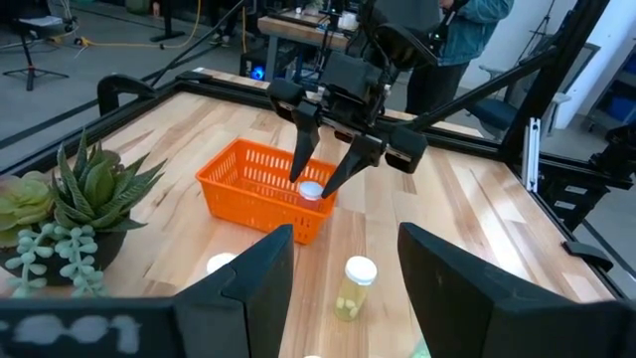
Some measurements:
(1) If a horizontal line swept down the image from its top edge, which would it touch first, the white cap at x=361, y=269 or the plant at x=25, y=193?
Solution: the plant
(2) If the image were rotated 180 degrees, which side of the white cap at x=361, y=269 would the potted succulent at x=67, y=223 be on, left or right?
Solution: right
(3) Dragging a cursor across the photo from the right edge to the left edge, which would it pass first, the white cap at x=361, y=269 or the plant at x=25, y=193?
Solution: the white cap
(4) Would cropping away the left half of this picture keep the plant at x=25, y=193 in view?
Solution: no
